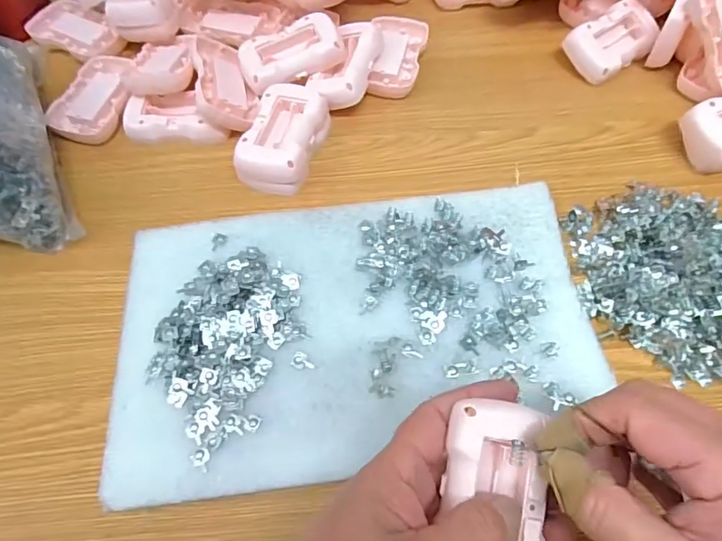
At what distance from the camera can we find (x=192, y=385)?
0.989ft

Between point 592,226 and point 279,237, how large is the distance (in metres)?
0.23

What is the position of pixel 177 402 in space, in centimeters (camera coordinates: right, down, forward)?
(-11.1, 7.9, 29.7)

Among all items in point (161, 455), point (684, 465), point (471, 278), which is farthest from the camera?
point (471, 278)

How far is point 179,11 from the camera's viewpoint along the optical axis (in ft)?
1.52

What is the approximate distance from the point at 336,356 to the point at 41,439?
186mm

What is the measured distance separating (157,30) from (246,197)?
0.19m

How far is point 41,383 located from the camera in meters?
0.33

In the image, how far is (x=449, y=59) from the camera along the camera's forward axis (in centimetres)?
44.4

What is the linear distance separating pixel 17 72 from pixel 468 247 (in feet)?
1.25

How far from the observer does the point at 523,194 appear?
0.37m

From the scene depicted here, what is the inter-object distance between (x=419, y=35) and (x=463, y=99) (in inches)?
3.36

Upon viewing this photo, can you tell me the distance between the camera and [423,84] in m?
0.43

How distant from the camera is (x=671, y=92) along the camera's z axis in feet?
1.40

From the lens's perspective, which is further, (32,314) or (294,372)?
(32,314)

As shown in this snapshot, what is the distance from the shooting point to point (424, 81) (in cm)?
43.2

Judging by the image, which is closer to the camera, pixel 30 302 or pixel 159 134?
pixel 30 302

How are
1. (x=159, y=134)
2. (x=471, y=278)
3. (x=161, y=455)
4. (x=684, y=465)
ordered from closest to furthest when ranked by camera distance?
(x=684, y=465) → (x=161, y=455) → (x=471, y=278) → (x=159, y=134)

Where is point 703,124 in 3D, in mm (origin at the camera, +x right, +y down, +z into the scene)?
(260, -111, 367)

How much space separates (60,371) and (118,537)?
11.7cm

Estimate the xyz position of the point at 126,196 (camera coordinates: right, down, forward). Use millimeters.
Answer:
(-183, -58, 389)

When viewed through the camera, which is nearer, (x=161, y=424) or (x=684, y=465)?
(x=684, y=465)

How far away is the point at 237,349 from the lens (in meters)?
0.31
